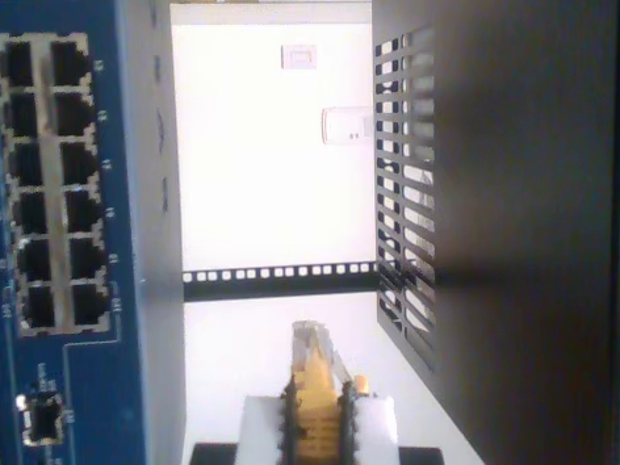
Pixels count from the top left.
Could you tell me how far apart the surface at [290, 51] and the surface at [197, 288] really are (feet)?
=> It comes to 8.4 ft.
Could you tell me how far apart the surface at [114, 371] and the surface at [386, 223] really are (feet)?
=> It comes to 1.3 ft.
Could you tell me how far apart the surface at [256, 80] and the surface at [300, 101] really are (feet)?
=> It comes to 0.7 ft.
